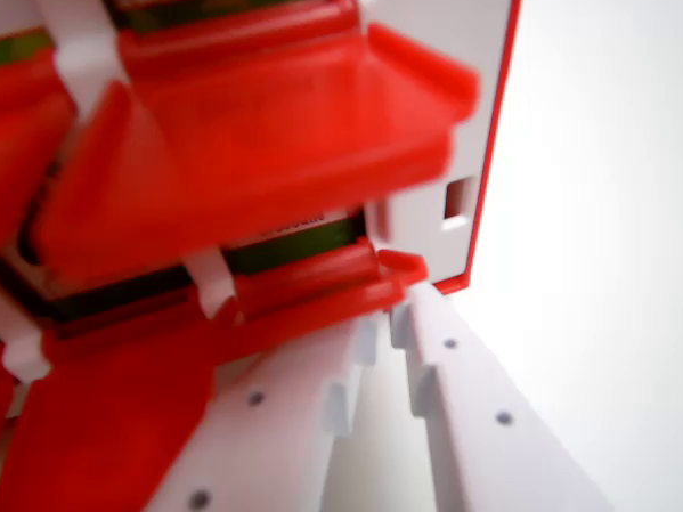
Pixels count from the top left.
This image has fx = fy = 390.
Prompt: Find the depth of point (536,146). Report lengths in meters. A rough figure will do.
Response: 0.10 m

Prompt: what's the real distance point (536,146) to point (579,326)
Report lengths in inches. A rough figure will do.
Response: 2 in

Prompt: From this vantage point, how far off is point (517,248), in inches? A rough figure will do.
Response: 4 in

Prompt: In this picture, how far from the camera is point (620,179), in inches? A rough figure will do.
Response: 4 in

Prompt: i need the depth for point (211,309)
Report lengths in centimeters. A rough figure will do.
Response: 7 cm

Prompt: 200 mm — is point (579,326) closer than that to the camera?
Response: Yes

